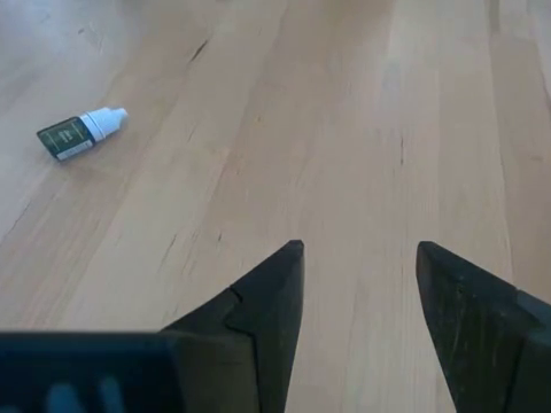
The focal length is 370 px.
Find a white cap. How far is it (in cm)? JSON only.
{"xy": [102, 119], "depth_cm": 22.0}
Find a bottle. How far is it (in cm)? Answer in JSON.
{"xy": [67, 138], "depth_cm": 21.0}
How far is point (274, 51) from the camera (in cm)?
29.3
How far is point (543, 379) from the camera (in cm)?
5.7
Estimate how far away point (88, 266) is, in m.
0.189
